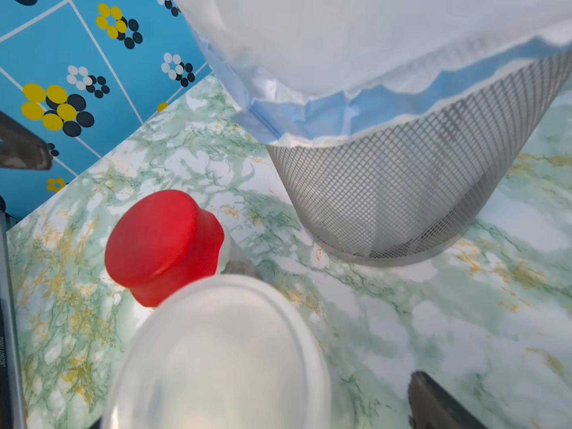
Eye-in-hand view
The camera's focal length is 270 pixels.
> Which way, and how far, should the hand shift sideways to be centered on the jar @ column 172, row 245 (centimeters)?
left 6.4
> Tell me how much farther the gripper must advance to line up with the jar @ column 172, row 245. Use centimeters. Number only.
7.6
